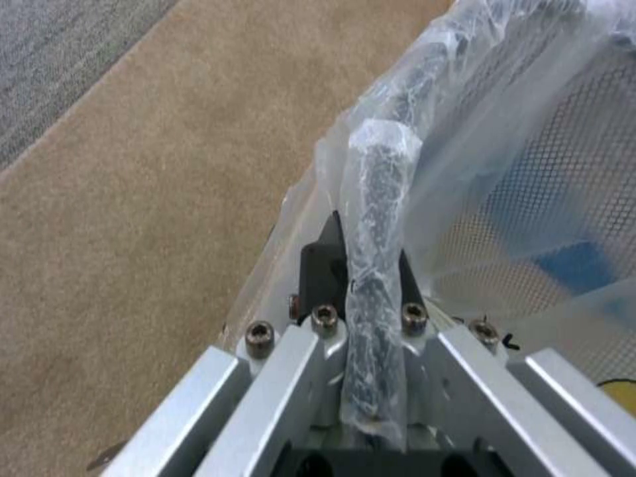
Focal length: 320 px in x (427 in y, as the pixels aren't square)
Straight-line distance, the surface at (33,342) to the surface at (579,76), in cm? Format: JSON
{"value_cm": 48.4}

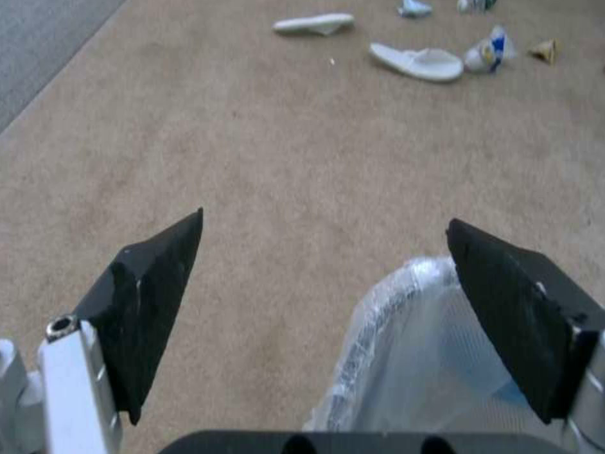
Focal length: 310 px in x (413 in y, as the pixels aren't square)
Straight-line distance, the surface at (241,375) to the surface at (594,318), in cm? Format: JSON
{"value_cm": 41.8}

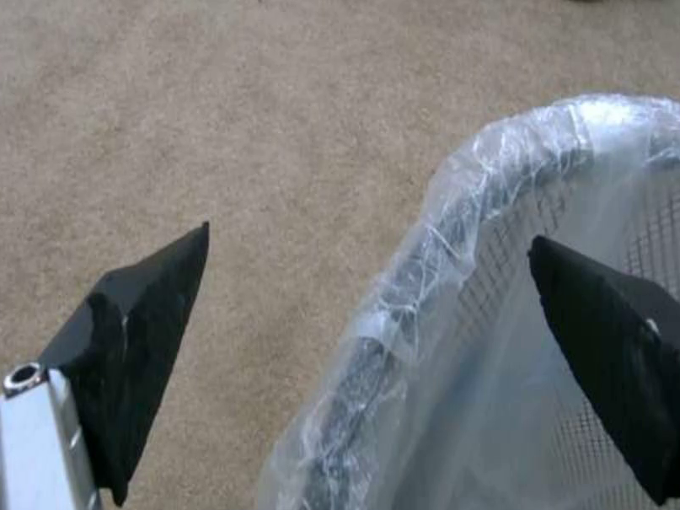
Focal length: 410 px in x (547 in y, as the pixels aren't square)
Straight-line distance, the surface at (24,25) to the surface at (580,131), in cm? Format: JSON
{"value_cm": 69.8}

